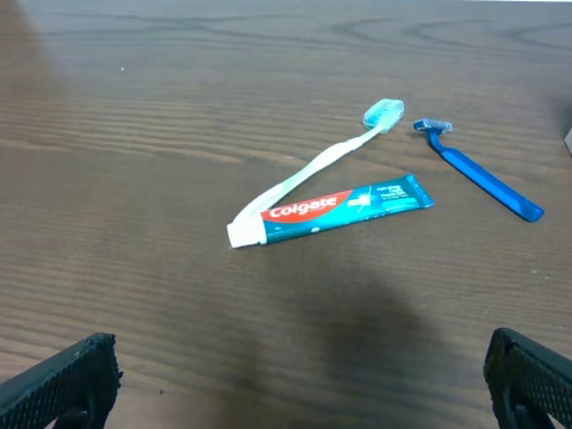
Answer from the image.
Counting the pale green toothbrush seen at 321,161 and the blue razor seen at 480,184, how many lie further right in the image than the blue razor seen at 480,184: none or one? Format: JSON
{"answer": "none"}

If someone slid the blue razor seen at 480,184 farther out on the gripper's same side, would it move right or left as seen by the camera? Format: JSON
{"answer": "right"}

